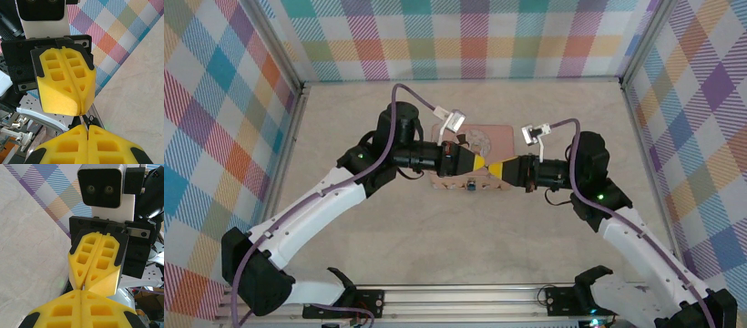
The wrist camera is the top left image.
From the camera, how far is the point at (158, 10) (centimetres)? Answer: 73.4 centimetres
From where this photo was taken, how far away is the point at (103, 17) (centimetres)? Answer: 70.4 centimetres
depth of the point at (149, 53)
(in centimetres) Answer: 58.4 centimetres
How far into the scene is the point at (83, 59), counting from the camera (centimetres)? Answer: 12.4 centimetres
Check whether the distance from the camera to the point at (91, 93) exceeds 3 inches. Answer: Yes
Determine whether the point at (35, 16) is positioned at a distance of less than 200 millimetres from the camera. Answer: Yes
